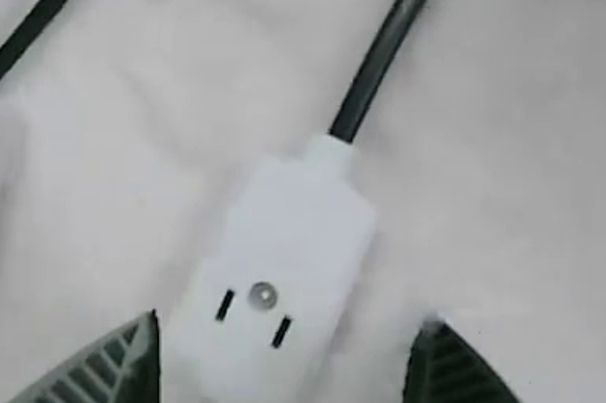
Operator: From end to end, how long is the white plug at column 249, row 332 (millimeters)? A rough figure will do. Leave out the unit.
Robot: 55
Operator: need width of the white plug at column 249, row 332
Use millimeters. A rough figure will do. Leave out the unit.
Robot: 26
